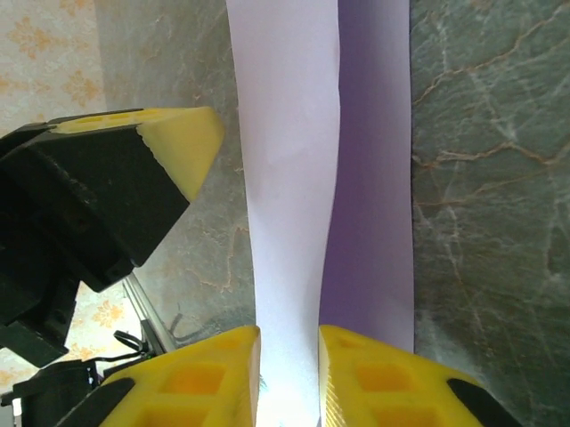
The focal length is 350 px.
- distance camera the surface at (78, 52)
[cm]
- 57.3 cm
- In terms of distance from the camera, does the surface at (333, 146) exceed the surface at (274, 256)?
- no
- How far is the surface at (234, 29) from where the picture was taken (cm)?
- 17.0 cm
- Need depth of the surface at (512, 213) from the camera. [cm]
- 7.5 cm
